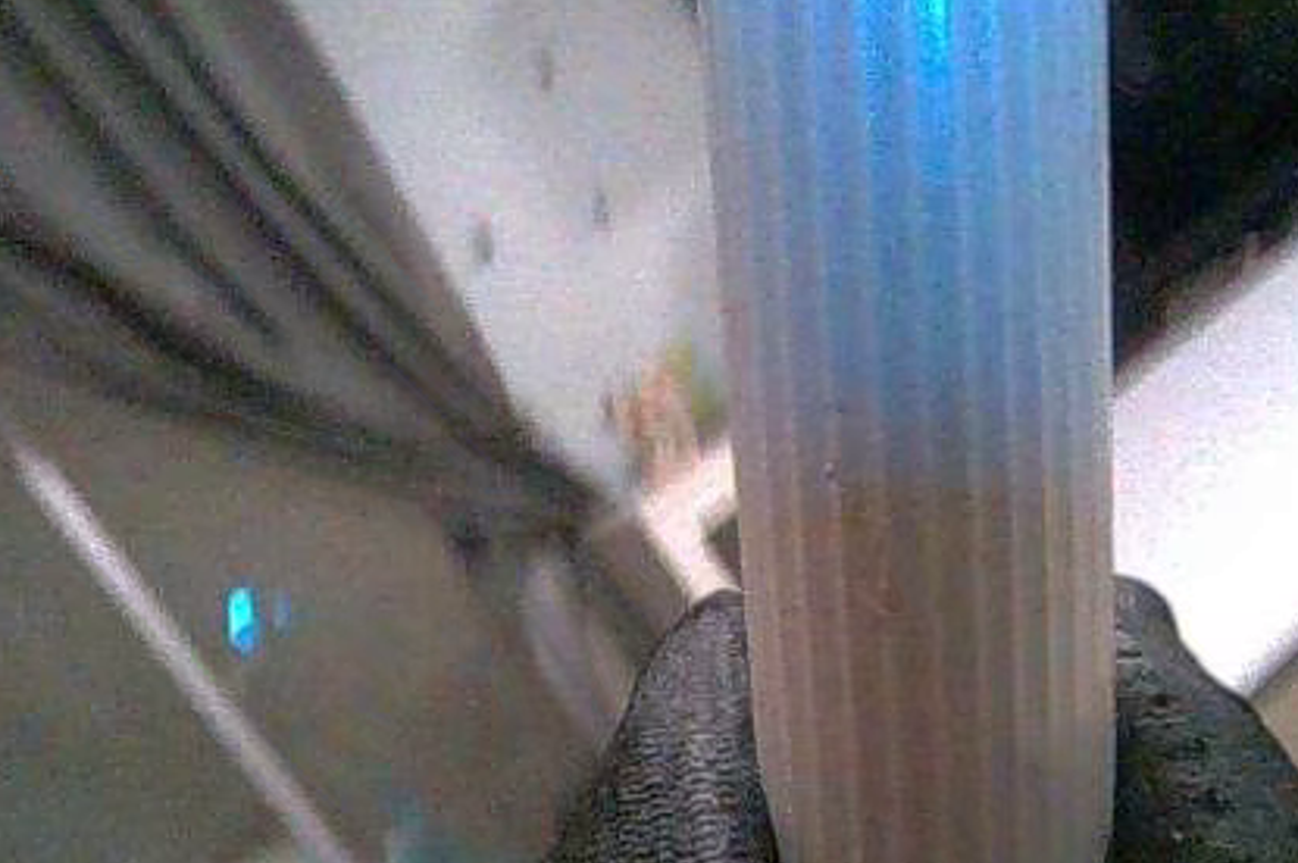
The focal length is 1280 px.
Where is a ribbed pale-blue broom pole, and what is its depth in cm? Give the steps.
Pixel: (908, 439)
Endpoints: (746, 565), (1109, 559)
Apparent span = √((1109 - 746)² + (565 - 559)²) = 363 px
Real span ≈ 1.9 cm
Depth = focal length × real span / apparent span = 1280 × 1.9 / 363 = 6.7 cm
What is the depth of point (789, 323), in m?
0.063
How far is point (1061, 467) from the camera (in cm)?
6.3
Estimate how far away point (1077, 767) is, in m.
0.066
